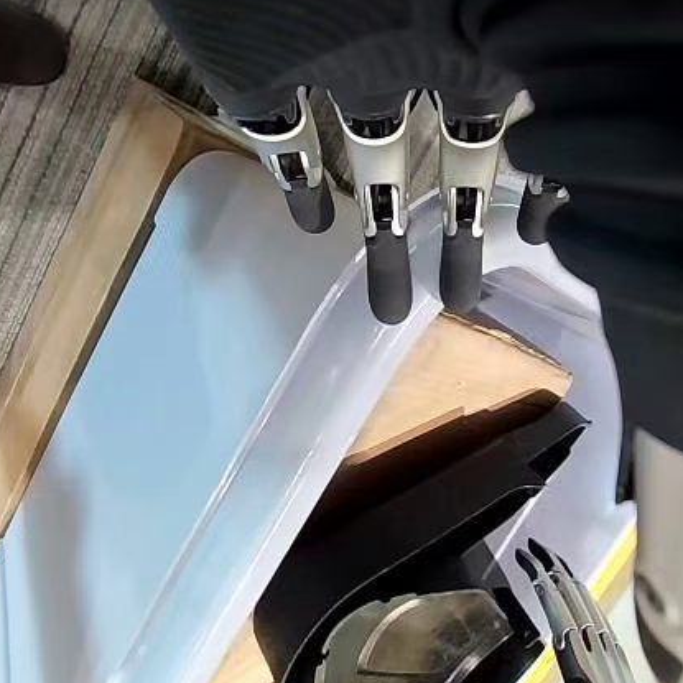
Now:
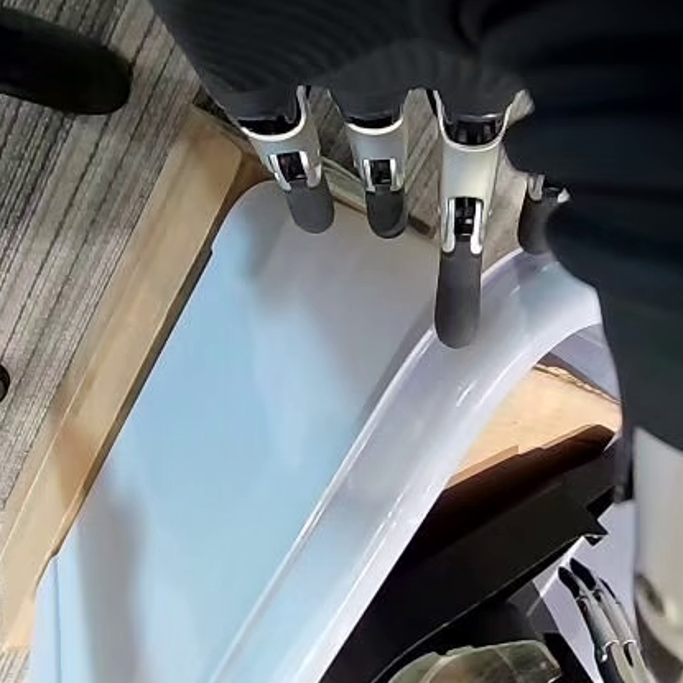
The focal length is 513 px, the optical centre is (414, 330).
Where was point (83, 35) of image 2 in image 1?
[16, 2]
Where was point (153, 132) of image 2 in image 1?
[94, 104]
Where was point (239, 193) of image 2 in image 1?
[180, 165]
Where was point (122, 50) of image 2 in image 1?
[58, 18]
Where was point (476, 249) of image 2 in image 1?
moved
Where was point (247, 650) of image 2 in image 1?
[179, 590]
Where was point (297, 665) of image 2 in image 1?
[227, 600]
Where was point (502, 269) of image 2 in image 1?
[418, 212]
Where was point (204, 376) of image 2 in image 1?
[148, 347]
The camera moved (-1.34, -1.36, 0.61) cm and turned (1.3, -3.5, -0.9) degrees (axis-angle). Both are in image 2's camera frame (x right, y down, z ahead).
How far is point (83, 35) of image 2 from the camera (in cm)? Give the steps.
In image 1: (16, 2)
Lens distortion: small
Corrected for the turn = (16, 2) rotated by (-1.3, 3.5, 0.9) degrees = (74, 26)
Parallax in x = 74 - 83 = -9 px, too small to triangulate
Depth by eye ≈ 44.2 cm
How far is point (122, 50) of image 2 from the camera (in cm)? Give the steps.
In image 1: (58, 18)
Lens distortion: small
Corrected for the turn = (58, 18) rotated by (-1.3, 3.5, 0.9) degrees = (111, 40)
Parallax in x = 111 - 122 = -11 px
Pixels from centre = 111 - 414 = -303 px
Depth = (focal length · move right - pixels from centre · move ahead) / parallax = (513 · (-1.34) - (-303) · 0.61) / (-11) = (-687.42 - (-184.83)) / (-11) = -502.59 / (-11) = 45.7 cm
